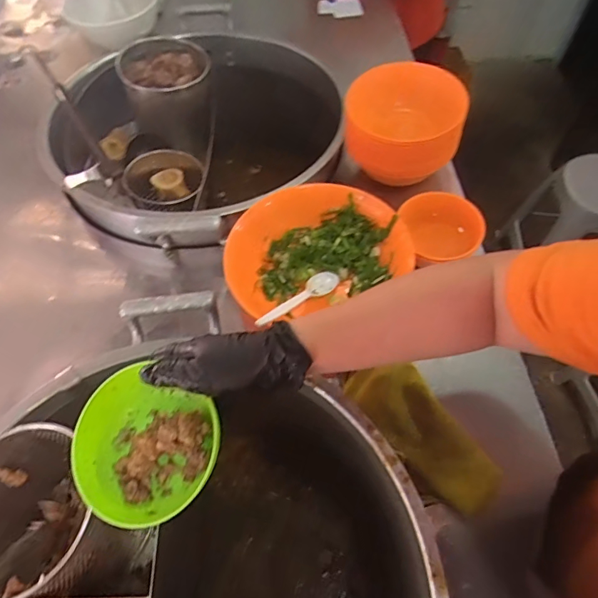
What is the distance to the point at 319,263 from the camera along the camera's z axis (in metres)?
0.573

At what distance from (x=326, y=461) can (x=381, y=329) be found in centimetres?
39.8

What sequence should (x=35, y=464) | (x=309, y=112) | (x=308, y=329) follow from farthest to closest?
(x=309, y=112) → (x=35, y=464) → (x=308, y=329)

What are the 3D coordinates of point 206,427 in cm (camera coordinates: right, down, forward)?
(-8.4, 11.6, 40.3)

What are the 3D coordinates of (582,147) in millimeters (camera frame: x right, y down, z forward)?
(1200, -639, 1888)

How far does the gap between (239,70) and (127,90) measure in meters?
0.259

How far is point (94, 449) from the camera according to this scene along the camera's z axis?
40.7cm

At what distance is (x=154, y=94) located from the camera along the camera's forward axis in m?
0.733

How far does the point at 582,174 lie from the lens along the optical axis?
1300 millimetres

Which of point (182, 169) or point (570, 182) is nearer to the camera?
point (182, 169)

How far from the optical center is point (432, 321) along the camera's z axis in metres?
0.377

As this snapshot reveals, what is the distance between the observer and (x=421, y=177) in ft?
2.079

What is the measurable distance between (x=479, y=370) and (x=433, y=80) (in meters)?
0.390

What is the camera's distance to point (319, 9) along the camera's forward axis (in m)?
0.976

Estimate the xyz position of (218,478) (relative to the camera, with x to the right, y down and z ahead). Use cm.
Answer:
(-12.9, 28.9, 71.7)

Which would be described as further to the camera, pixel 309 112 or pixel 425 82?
pixel 309 112

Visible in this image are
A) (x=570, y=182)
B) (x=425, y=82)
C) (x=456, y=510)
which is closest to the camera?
(x=456, y=510)

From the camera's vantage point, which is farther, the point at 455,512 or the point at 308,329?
the point at 455,512

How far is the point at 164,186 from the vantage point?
683 mm

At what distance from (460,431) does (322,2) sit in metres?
0.926

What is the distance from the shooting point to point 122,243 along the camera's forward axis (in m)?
0.659

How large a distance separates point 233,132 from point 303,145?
165 millimetres
